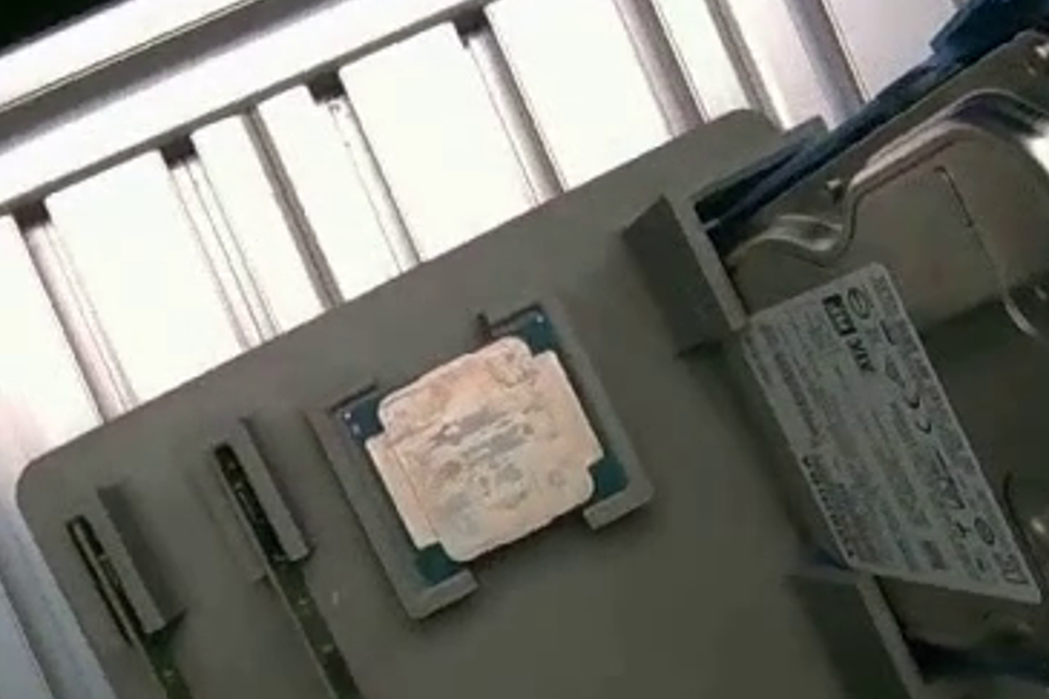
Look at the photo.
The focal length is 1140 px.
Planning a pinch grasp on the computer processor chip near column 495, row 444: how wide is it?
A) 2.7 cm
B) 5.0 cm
B
